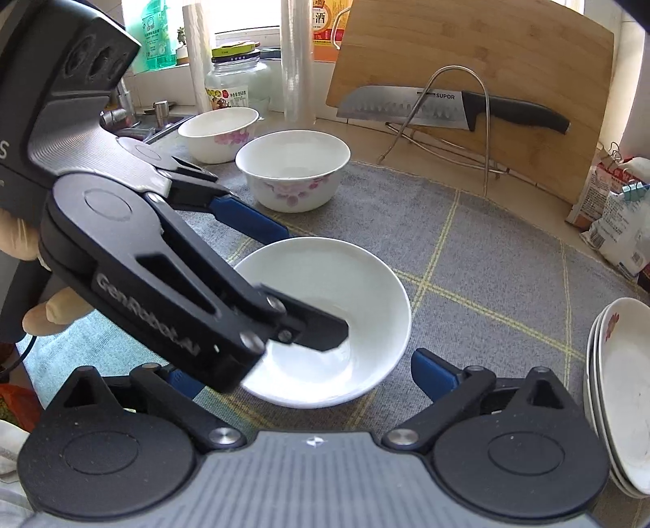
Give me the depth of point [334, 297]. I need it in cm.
Roughly 17.8 cm from the viewpoint.
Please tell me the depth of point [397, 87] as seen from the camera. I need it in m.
Looks like 0.308 m.
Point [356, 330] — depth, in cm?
16.5 cm or so.
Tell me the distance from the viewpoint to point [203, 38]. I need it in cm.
I'd estimate 38.9 cm.
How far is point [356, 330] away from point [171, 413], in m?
Somewhere around 0.118 m.
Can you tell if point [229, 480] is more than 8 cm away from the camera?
Nope
